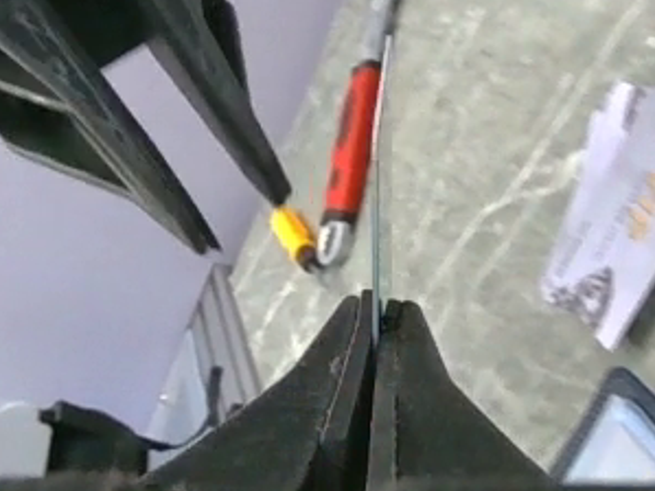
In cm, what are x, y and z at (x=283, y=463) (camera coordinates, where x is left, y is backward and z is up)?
(0.4, -8.3, -1.9)

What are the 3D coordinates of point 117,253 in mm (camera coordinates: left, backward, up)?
(177, -835, -5)

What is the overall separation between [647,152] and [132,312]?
2.003 ft

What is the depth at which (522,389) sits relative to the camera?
0.39 meters

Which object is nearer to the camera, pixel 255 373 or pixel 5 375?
pixel 255 373

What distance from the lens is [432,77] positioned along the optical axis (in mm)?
549

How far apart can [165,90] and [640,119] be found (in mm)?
497

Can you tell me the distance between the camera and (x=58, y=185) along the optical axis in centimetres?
79.5

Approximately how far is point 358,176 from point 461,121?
0.361 ft

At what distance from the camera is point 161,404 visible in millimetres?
910

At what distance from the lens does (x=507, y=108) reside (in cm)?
45.8

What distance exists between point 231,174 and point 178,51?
2.080ft

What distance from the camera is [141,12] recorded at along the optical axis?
19.2 centimetres

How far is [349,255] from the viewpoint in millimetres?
595

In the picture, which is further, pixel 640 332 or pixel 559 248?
pixel 559 248

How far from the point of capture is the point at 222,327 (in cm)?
79.7

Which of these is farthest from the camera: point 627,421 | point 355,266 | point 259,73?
point 259,73

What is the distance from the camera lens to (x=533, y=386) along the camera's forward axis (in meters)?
0.38

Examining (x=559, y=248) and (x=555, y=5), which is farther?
(x=555, y=5)

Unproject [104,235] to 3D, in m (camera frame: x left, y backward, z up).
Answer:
(0.186, -0.825, 0.010)

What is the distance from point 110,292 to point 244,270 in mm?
136

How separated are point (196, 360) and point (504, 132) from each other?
45.8 cm

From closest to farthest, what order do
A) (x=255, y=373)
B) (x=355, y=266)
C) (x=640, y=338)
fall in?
(x=640, y=338), (x=355, y=266), (x=255, y=373)
